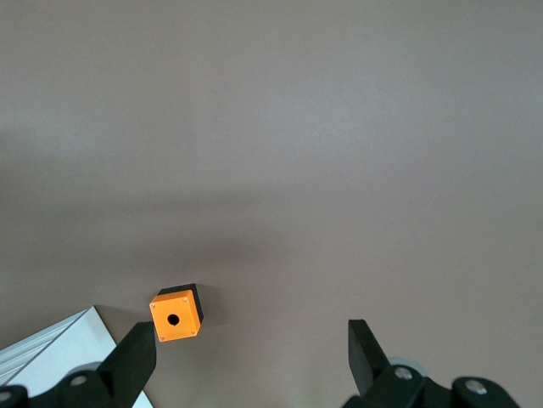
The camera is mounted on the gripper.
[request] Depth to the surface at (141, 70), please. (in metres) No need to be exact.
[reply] 0.58
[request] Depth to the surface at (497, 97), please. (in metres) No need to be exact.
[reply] 0.59
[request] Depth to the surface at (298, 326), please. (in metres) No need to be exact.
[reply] 0.67
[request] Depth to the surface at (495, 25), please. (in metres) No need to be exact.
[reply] 0.57
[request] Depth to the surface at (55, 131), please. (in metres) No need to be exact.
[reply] 0.61
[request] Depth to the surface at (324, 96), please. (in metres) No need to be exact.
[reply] 0.59
